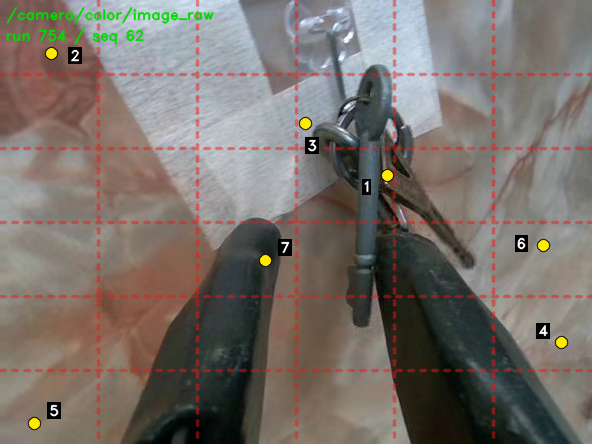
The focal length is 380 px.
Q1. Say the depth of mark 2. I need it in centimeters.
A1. 7.3

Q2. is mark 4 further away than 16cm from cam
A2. Yes

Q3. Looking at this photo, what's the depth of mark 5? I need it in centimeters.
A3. 9.2

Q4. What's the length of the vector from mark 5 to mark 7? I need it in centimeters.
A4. 7.0

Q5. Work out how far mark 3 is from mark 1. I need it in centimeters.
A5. 2.9

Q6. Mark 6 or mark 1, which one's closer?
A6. mark 1

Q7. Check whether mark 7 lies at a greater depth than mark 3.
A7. No

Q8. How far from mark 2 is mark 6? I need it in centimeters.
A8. 27.3

